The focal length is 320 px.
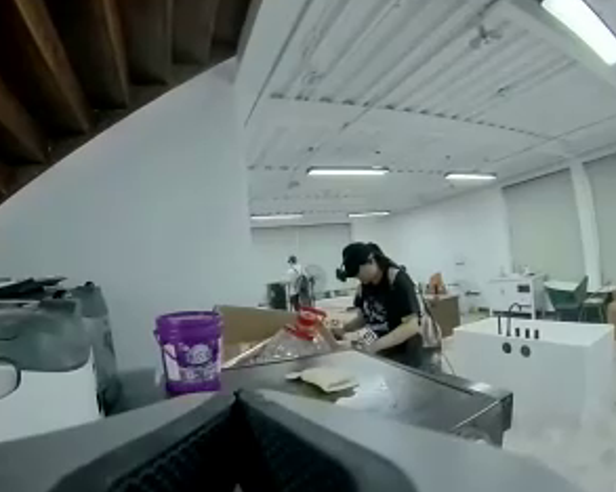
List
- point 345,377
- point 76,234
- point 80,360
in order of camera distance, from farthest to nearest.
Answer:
1. point 76,234
2. point 345,377
3. point 80,360

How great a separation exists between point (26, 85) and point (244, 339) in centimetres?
148.2

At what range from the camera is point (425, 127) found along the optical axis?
358.8 cm

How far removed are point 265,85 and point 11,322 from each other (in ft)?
6.783

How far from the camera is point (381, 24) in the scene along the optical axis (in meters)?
1.897

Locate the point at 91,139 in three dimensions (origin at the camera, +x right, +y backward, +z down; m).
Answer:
(-1.177, -1.449, -0.599)

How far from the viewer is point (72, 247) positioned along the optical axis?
4.550ft

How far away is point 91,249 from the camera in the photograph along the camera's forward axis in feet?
4.703

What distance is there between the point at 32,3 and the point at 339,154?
12.744 ft

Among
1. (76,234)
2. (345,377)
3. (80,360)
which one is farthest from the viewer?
(76,234)

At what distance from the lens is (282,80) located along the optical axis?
96.01 inches

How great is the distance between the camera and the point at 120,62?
118.0 centimetres

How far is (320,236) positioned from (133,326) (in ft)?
14.137

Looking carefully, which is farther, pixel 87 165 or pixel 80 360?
pixel 87 165

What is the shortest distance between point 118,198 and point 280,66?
127.9cm

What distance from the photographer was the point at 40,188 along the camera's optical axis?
131.6 centimetres

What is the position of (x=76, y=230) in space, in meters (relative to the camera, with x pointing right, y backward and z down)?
(-1.211, -1.402, -0.080)

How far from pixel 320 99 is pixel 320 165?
1656mm

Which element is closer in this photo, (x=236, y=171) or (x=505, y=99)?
(x=236, y=171)

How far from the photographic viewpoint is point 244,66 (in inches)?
69.54

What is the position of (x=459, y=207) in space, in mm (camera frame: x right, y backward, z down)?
(2826, -5871, -701)

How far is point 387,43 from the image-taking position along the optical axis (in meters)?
2.114

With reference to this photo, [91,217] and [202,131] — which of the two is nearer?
[91,217]
